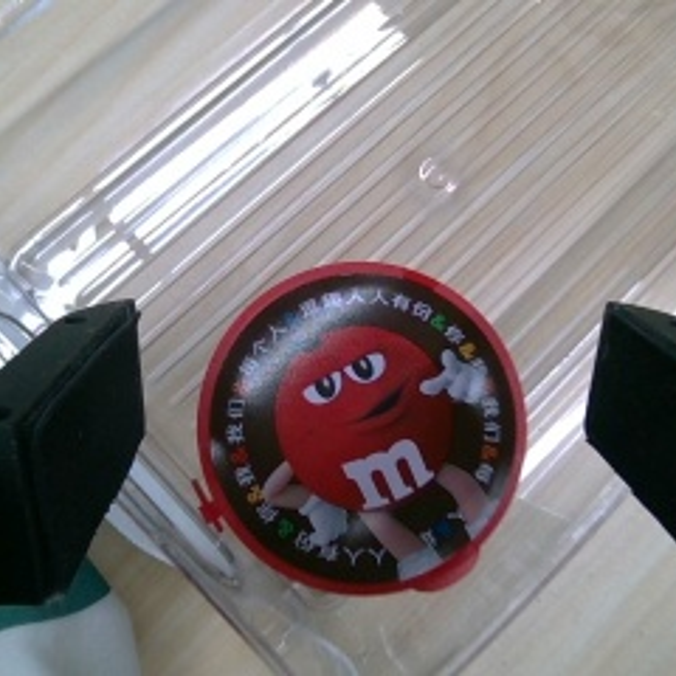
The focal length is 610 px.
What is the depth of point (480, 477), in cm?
10.1
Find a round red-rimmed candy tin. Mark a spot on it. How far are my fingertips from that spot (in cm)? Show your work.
Where the fingertips would meet: pixel (378, 349), depth ~ 11.2 cm
Round red-rimmed candy tin: pixel (361, 421), depth ~ 10.0 cm
Ahead = object depth - fingertip depth = 10.0 - 11.2 = -1.2 cm
Right of the fingertips ~ -0.4 cm
Down from the fingertips ~ 1.2 cm
Total distance = sqrt(ahead**2 + right**2 + down**2) = sqrt((-1.2)**2 + (-0.4)**2 + 1.2**2) = 1.7 cm
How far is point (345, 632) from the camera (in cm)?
18.9
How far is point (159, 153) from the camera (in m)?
0.207
